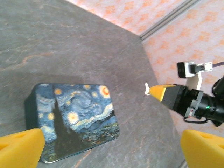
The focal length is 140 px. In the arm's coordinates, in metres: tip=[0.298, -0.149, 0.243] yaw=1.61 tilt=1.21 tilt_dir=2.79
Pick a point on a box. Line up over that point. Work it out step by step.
Box: pixel (73, 115)
Spot straight below the gripper: (18, 159)
Error right in the image ≈ 0.051 m
Error up in the image ≈ 0.070 m
Image right, in the arm's axes = (cos(yaw), sin(yaw)) = (cos(1.61), sin(1.61)) = (-0.039, 0.999)
Image up, in the arm's axes = (-sin(yaw), cos(yaw)) = (-0.999, -0.039)
Move = error right × image right + error up × image up = 0.051 × (-0.039, 0.999) + 0.070 × (-0.999, -0.039) = (-0.072, 0.048) m
Goal = tip + move = (0.298, -0.149) + (-0.072, 0.048) = (0.226, -0.101) m
Distance to move = √((-0.072)² + 0.048²) = 0.087 m
Lined up already (within 0.02 m)? 0.087 ≥ 0.02, so no
